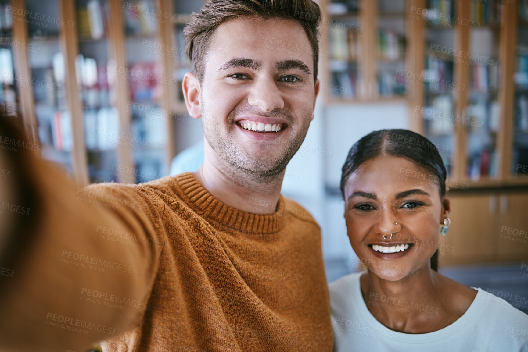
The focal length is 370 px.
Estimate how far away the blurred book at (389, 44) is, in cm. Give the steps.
Edge pixels: (390, 29), (390, 60)
Physical size ~ 32.8 cm
Size in pixels = 60 - 29 = 31 px
Depth = focal length * physical size / size in pixels = 370 * 32.8 / 31 = 391.5 cm
